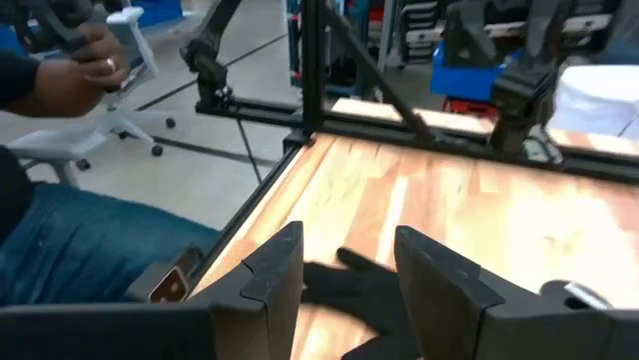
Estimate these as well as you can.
point (428, 142) distance from lens: 59 cm.
point (438, 273) distance from lens: 7 cm.
point (561, 16) distance from lens: 27 cm.
point (508, 67) distance from lens: 51 cm.
point (409, 19) distance from lens: 32 cm.
point (32, 80) distance from lens: 51 cm.
point (29, 96) to point (561, 16) dist: 72 cm.
